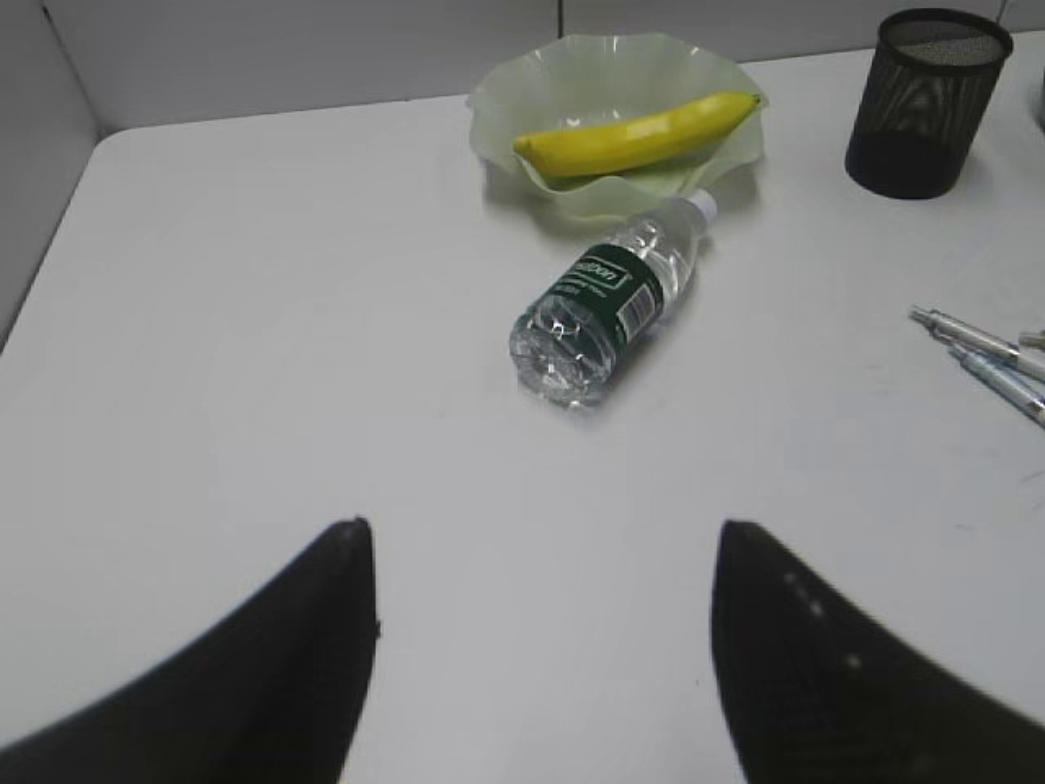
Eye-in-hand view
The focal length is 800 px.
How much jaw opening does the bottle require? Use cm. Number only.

5.6

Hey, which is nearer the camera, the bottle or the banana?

bottle

